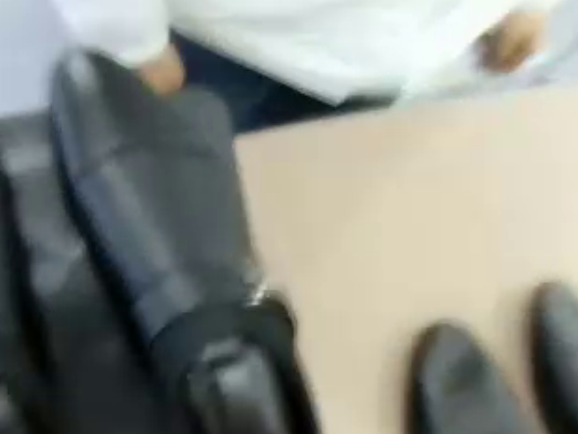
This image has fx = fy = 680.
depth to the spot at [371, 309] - 51.6 cm.
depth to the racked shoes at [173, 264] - 31.0 cm.
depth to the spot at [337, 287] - 51.3 cm.
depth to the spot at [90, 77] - 34.1 cm.
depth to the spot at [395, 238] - 54.1 cm.
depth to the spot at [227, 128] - 39.3 cm.
